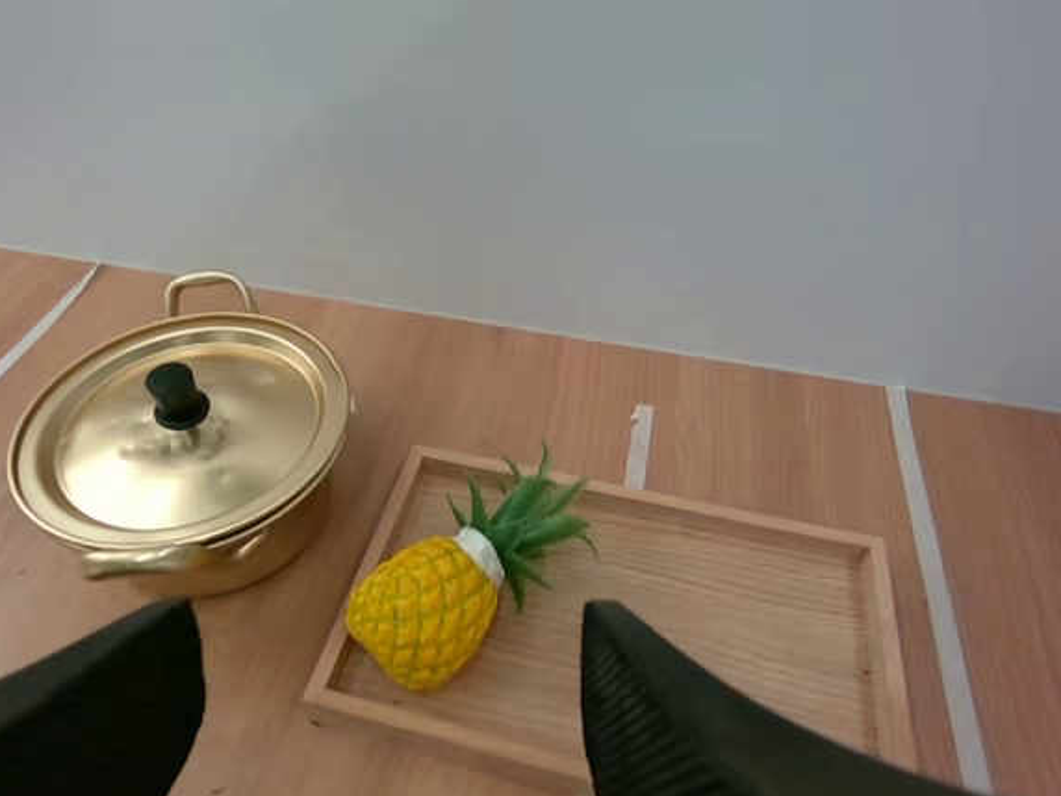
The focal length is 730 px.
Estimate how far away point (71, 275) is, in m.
0.589
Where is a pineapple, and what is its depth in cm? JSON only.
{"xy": [423, 607], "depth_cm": 30.9}
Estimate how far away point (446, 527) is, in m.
0.404
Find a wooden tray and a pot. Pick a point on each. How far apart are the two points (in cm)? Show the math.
Wooden tray: pixel (778, 605), depth ~ 36.9 cm
Pot: pixel (177, 453), depth ~ 35.5 cm
Offset across the image ~ 31.2 cm
Depth offset = 36.9 - 35.5 = 1.4 cm
Distance = sqrt(offset across the image**2 + depth offset**2) = sqrt(31.2**2 + 1.4**2) = 31.2 cm
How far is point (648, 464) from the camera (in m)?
0.445
